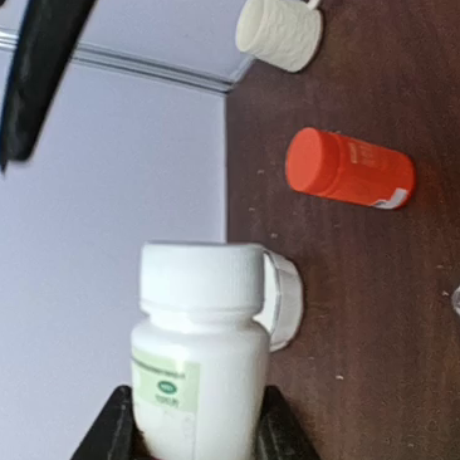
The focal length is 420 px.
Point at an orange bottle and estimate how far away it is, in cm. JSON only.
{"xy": [328, 165], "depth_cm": 30.6}
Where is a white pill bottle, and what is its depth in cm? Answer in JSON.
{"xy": [200, 350], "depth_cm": 7.2}
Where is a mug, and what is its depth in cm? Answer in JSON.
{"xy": [278, 30], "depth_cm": 50.0}
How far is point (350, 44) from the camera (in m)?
0.46
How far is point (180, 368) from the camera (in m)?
0.07
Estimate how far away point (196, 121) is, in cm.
82.7
